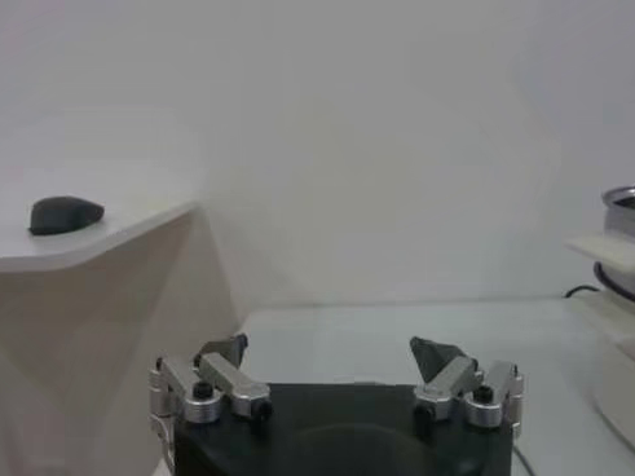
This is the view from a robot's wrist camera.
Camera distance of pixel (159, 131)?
about 69.2 cm
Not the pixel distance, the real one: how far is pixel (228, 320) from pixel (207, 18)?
about 50.3 cm
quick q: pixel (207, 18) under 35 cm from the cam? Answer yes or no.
no
